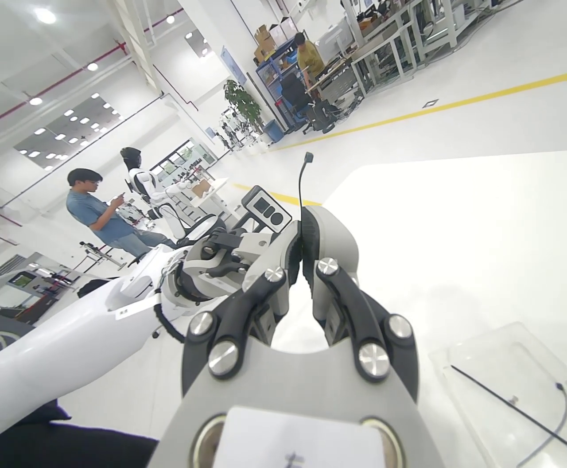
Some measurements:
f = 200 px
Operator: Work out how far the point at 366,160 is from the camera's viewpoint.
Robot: 209.9 cm
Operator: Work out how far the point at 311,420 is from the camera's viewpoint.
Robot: 4.6 cm
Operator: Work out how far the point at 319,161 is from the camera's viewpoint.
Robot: 287.8 cm
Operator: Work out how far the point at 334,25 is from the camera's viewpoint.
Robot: 346.5 cm
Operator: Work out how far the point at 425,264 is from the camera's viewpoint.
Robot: 31.8 cm
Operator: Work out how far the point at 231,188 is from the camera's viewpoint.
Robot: 477.1 cm
